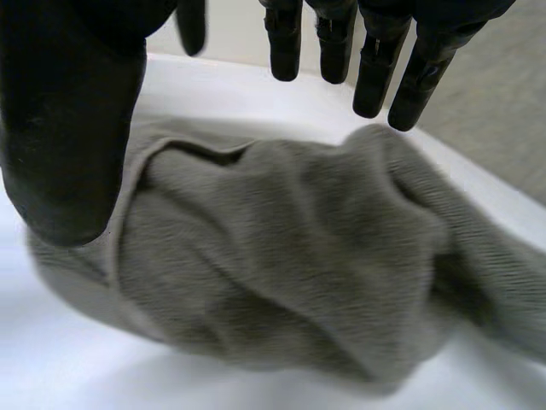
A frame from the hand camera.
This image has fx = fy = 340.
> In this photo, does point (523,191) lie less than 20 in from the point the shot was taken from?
no
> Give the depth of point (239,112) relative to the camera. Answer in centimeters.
58.0 cm
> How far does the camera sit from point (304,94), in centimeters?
72.2 cm
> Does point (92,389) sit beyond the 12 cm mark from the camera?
yes
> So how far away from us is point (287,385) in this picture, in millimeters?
212 mm
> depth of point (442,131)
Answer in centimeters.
72.9 cm
